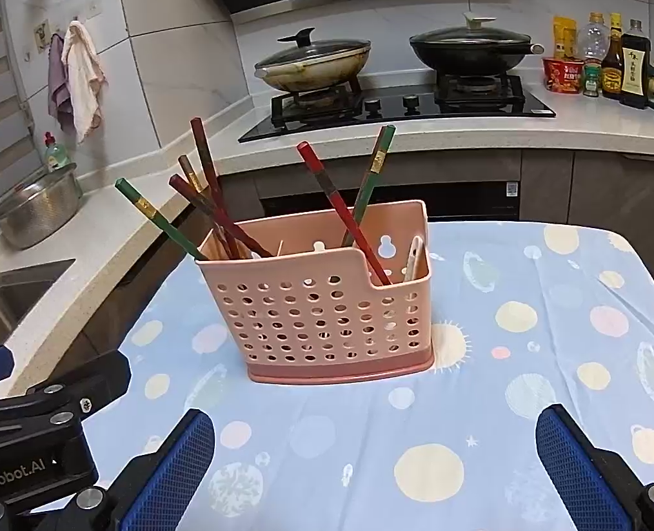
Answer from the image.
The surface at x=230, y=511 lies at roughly 27.2 centimeters from the camera.
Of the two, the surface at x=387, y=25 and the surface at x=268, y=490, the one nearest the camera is the surface at x=268, y=490.
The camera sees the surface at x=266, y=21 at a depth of 118.7 centimeters.
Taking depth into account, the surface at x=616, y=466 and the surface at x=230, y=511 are 29.8 centimeters apart.
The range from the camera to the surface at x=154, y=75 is 85.1 centimeters.
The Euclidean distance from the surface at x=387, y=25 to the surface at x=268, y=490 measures 130.2 centimeters.
